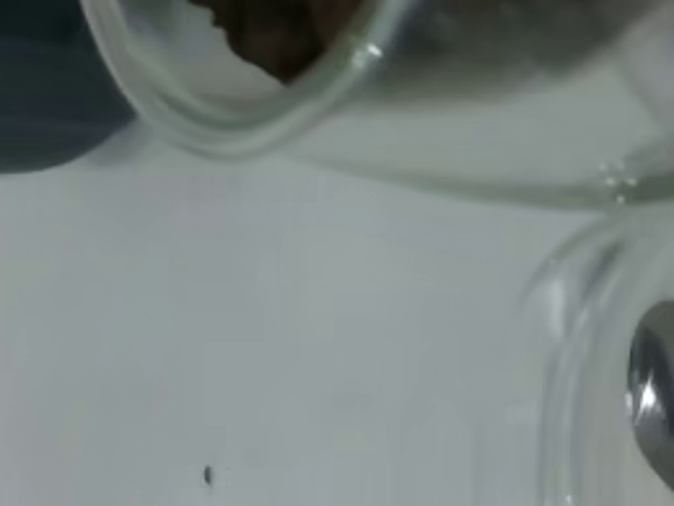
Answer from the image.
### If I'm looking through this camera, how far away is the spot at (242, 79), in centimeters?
16.1

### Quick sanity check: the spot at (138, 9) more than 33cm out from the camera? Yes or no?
No.

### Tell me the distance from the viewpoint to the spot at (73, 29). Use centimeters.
31.8

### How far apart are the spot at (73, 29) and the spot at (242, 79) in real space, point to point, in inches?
6.5

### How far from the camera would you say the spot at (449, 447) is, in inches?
10.1

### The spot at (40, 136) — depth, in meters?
0.329

